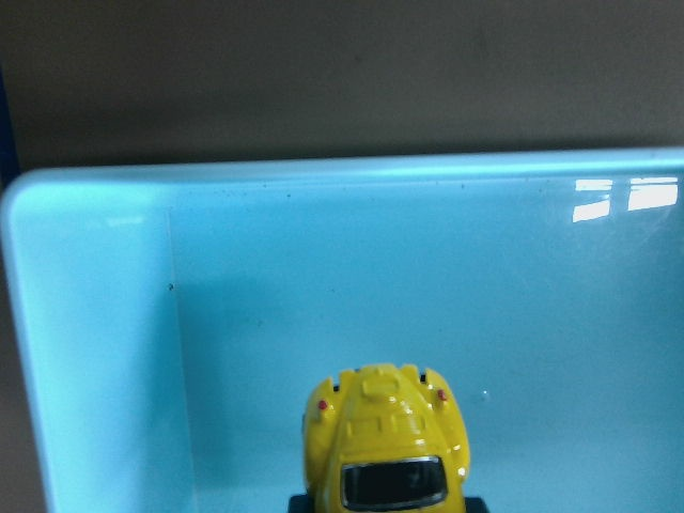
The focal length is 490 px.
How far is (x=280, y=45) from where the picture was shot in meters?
0.223

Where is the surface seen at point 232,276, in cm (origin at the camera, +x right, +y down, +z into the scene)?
(-5.4, 1.0, 24.0)

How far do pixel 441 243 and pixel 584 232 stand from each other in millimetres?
68

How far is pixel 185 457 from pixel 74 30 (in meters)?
0.212

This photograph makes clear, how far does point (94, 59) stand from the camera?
0.733 feet

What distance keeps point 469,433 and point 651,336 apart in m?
0.103

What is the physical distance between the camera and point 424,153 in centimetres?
23.1

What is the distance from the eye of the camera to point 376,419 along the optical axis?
0.128 m

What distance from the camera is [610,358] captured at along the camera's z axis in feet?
0.812

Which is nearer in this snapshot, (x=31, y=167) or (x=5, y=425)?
(x=31, y=167)

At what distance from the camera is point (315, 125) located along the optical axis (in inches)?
9.02

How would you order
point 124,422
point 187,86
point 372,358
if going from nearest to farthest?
point 124,422
point 187,86
point 372,358

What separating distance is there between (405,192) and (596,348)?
12.4cm

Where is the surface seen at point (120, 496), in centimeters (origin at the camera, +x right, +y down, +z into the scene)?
(-9.1, 9.9, 20.1)

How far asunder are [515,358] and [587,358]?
3.6 cm

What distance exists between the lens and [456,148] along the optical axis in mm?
231

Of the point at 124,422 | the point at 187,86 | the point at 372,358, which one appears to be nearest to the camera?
the point at 124,422

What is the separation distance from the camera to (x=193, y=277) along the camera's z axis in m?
0.241

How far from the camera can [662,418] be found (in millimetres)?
253

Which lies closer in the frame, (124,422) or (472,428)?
(124,422)

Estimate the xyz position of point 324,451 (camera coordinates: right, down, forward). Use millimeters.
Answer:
(-5, 51, 128)

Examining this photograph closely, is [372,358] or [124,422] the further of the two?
[372,358]

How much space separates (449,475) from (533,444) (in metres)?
0.159
